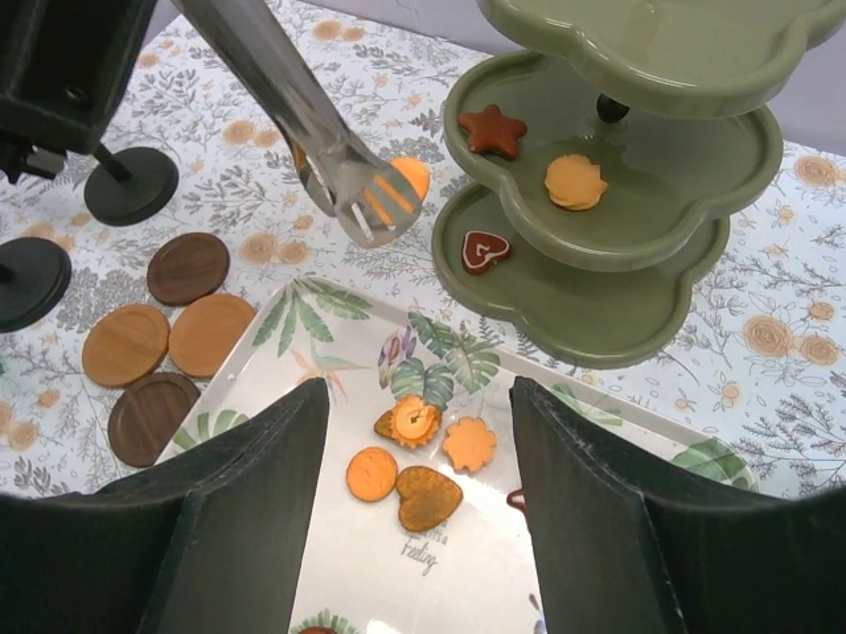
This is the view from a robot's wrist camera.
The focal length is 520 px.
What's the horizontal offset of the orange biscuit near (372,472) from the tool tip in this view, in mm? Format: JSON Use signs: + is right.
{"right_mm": -41}
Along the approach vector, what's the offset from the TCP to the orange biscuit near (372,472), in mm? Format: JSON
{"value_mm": 97}
